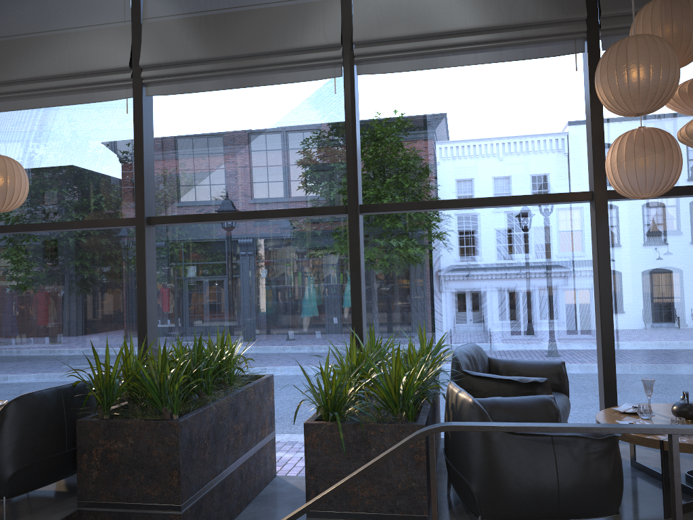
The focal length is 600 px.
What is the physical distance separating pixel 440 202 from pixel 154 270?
2828 mm

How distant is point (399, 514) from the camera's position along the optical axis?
336 centimetres

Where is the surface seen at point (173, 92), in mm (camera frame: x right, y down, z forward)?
(-1649, -1598, 5725)

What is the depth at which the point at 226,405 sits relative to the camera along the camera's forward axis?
171 inches

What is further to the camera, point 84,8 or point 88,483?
point 84,8

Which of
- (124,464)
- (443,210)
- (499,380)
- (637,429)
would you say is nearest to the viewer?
(637,429)

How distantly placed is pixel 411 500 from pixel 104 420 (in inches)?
76.3

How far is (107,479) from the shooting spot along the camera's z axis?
146 inches

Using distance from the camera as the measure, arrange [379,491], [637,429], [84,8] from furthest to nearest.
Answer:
1. [84,8]
2. [379,491]
3. [637,429]

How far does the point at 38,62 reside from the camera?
5.96 metres

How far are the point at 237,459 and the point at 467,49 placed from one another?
3.86 meters

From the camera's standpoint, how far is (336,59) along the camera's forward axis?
17.7ft

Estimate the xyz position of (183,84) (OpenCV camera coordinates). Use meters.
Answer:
(-1.55, -1.67, 5.71)

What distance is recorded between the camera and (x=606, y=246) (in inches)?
193

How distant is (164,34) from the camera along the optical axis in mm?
5727

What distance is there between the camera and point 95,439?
3731 mm

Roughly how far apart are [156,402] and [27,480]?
33.5 inches

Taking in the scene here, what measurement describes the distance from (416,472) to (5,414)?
7.95 feet

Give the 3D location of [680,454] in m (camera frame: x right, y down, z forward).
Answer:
(2.46, 1.43, 4.41)

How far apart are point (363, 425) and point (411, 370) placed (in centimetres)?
44

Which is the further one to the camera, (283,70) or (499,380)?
(283,70)

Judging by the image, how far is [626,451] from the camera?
14.8 ft

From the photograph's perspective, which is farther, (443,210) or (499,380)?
(443,210)
